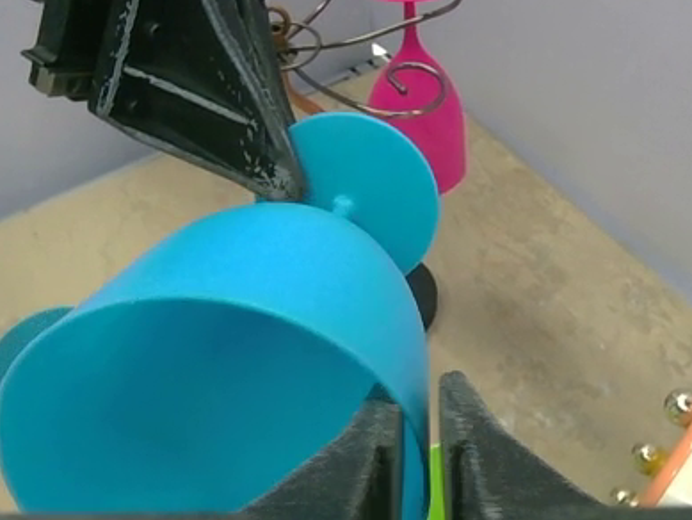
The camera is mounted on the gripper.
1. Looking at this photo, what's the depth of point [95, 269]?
0.793 m.
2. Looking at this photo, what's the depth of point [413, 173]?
0.272 m.
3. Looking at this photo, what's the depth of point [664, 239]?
0.697 m.
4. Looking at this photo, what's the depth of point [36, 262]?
0.809 m.
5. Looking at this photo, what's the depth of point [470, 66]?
0.872 m.
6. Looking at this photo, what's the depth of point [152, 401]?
0.177 m.
